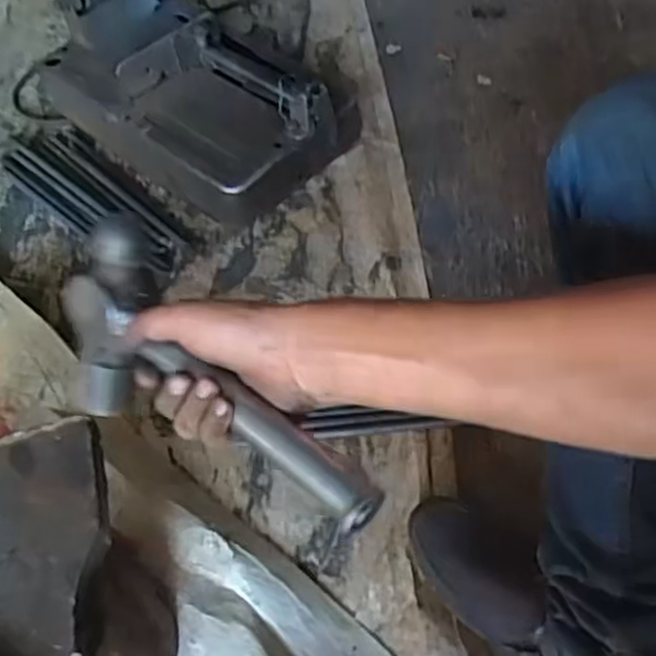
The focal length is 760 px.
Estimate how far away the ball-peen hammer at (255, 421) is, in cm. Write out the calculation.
Edge pixels: (88, 239), (358, 530)
Actual span across the view: about 23.1 cm
Apparent span = sqrt((358 - 88)^2 + (530 - 239)^2) = 397 px
Distance from the camera = focal length * actual span / apparent span = 760 * 23.1 / 397 = 44.2 cm
